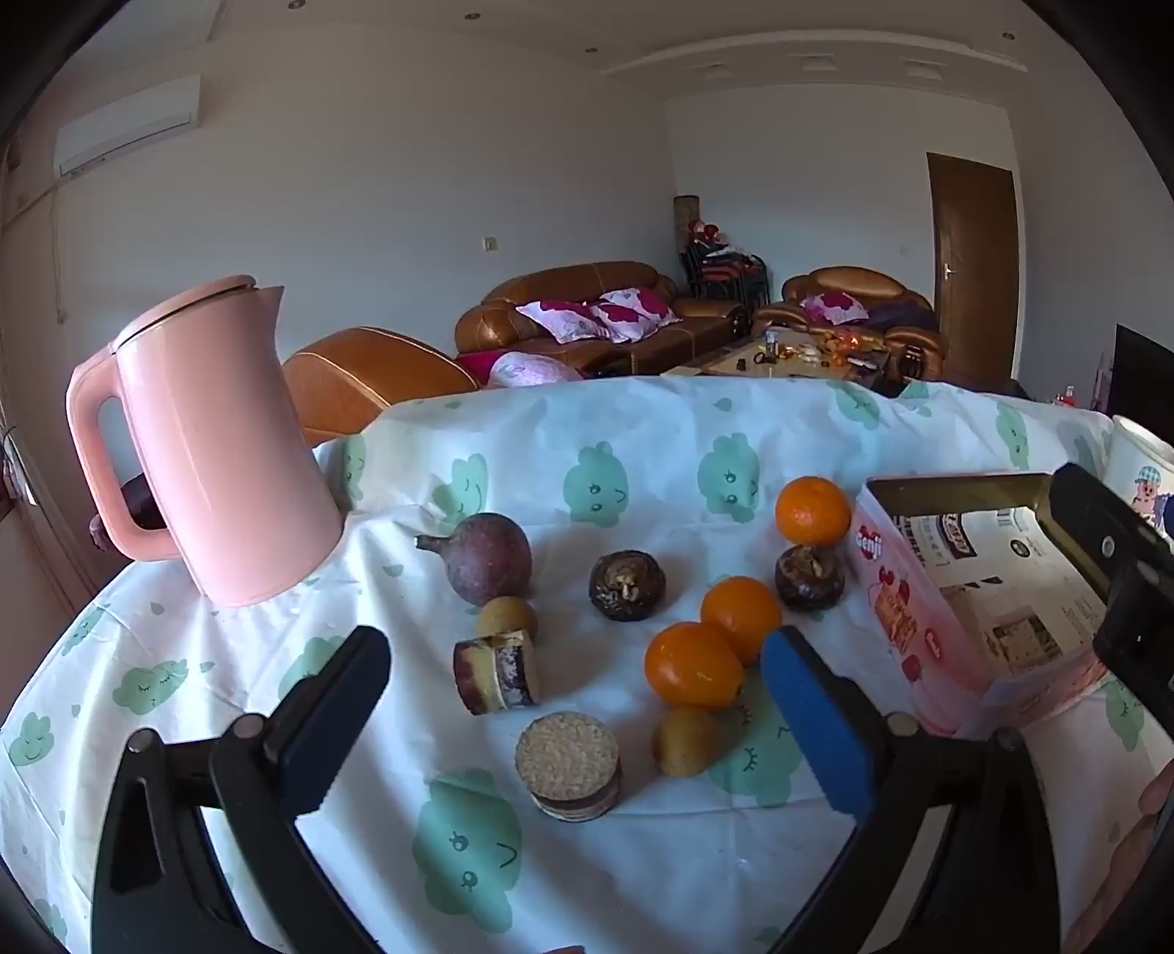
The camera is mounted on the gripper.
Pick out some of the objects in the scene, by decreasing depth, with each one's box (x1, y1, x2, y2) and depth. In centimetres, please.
1. brown leather sofa: [455, 261, 748, 376], 288.5 cm
2. pink floral pillow: [599, 288, 680, 327], 287.4 cm
3. pink floral pillow: [801, 291, 869, 325], 277.6 cm
4. pink floral pillow: [591, 300, 659, 343], 252.8 cm
5. brown leather sofa: [754, 266, 948, 380], 232.7 cm
6. pink floral pillow: [516, 301, 610, 344], 227.5 cm
7. pink floral pillow: [488, 352, 582, 387], 132.9 cm
8. dark dried mushroom: [589, 550, 666, 622], 21.0 cm
9. dark dried mushroom: [775, 545, 845, 612], 19.7 cm
10. sugarcane piece: [453, 630, 541, 716], 16.3 cm

